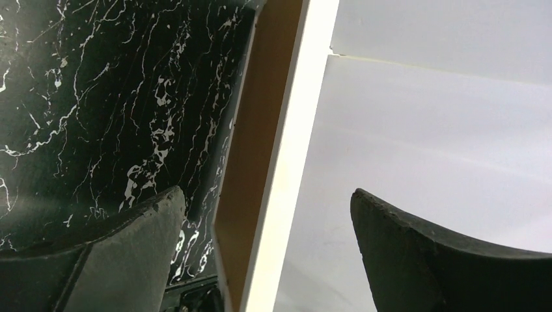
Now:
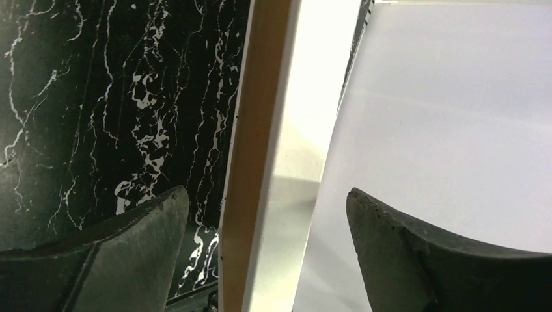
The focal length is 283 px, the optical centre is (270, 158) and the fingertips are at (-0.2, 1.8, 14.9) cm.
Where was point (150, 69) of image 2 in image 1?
[171, 75]
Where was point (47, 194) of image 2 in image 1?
[79, 164]
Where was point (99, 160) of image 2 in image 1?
[122, 143]
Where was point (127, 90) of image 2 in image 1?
[153, 88]
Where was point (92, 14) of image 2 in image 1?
[141, 27]
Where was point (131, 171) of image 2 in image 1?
[142, 157]
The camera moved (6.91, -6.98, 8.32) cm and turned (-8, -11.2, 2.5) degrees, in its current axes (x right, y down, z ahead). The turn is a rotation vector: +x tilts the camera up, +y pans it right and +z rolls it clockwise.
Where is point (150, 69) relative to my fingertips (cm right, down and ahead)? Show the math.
Match in image 1: (171, 75)
Lens distortion: small
Corrected for the turn = (171, 75) rotated by (8, 11.2, -2.5) degrees = (222, 39)
Disparity in x = 222 − 150 = 72 px
Pixels from centre = 222 − 270 = -48 px
Depth = (focal length × move right − pixels from centre × move ahead) ÷ disparity = (283 × 6.91 − (-48) × 8.32) ÷ 72 = (1955.53 − (-399.36)) ÷ 72 = 2354.89 ÷ 72 = 32.7 cm
Right of the camera ≈ -14.1 cm
Down from the camera ≈ -10.4 cm
From the fingertips = (right, down, depth) − fingertips = (-14.1, -10.4, 32.7) − (-0.2, 1.8, 14.9) = (-13.9, -12.2, 17.8) cm
Between the fingers? no
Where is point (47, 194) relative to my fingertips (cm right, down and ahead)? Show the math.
Match in image 1: (79, 164)
Lens distortion: small
Corrected for the turn = (79, 164) rotated by (8, 11.2, -2.5) degrees = (150, 132)
Disparity in x = 150 − 47 = 103 px
Pixels from centre = 150 − 270 = -120 px
Depth = (focal length × move right − pixels from centre × move ahead) ÷ disparity = (283 × 6.91 − (-120) × 8.32) ÷ 103 = (1955.53 − (-998.4)) ÷ 103 = 2953.93 ÷ 103 = 28.7 cm
Right of the camera ≈ -23.1 cm
Down from the camera ≈ 3.7 cm
From the fingertips = (right, down, depth) − fingertips = (-23.1, 3.7, 28.7) − (-0.2, 1.8, 14.9) = (-22.9, 1.9, 13.8) cm
Between the fingers? no
